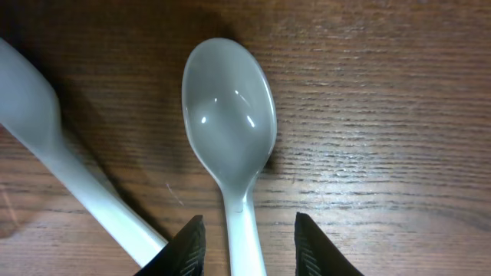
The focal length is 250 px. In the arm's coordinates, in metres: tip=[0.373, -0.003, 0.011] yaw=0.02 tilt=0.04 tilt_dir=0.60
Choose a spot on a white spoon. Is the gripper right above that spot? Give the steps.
White spoon: pixel (29, 110)
Spot straight below the gripper: (241, 199)
Error right in the image ≈ -0.075 m
Error up in the image ≈ 0.044 m
Image right, in the arm's axes = (cos(yaw), sin(yaw)) = (cos(0.02), sin(0.02)) = (1.000, 0.020)
Image up, in the arm's axes = (-sin(yaw), cos(yaw)) = (-0.020, 1.000)
Move = error right × image right + error up × image up = -0.075 × (1.000, 0.020) + 0.044 × (-0.020, 1.000) = (-0.076, 0.042) m
Goal = tip + move = (0.373, -0.003) + (-0.076, 0.042) = (0.297, 0.039) m
Distance to move = √((-0.076)² + 0.042²) = 0.087 m
Lined up (within 0.02 m)? 0.087 ≥ 0.02, so no
